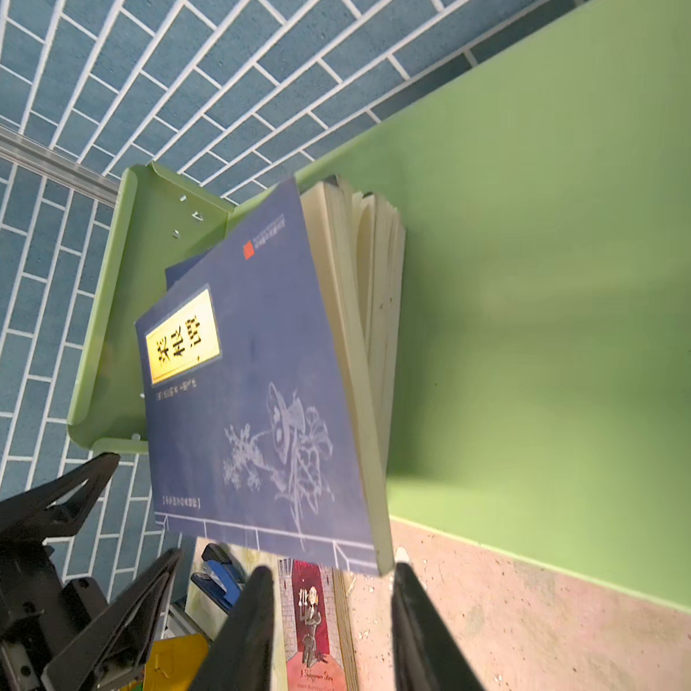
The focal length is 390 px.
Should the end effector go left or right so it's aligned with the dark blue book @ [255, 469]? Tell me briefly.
Left, I think.

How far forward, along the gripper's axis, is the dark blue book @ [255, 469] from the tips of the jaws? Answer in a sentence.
It's 7cm.

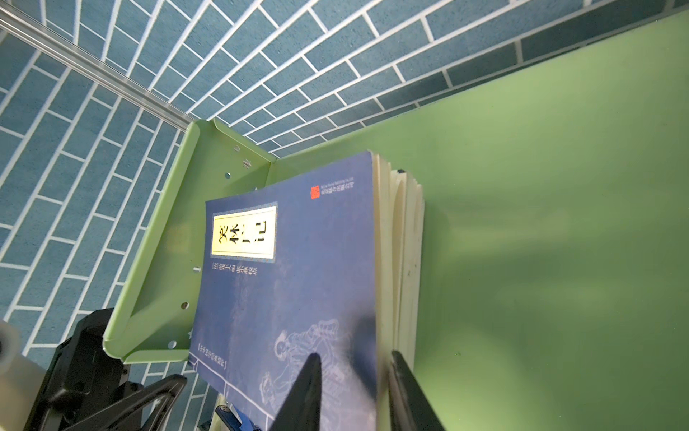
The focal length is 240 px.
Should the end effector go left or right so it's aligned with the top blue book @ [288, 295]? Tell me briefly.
Left, I think.

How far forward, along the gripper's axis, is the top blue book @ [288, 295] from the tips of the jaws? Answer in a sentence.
It's 4cm.

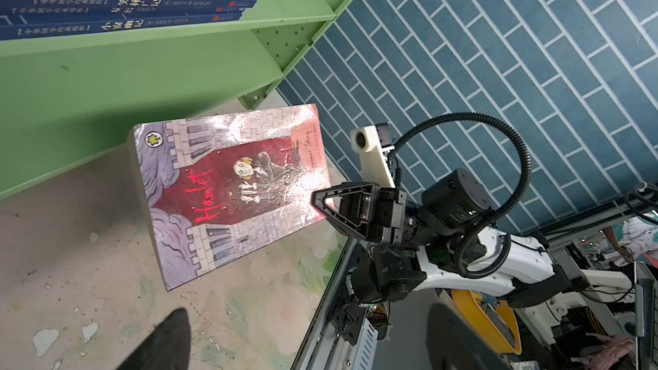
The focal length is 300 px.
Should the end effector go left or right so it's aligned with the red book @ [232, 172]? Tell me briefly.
Left, I think.

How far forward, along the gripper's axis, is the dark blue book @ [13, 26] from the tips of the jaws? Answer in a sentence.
It's 7cm.

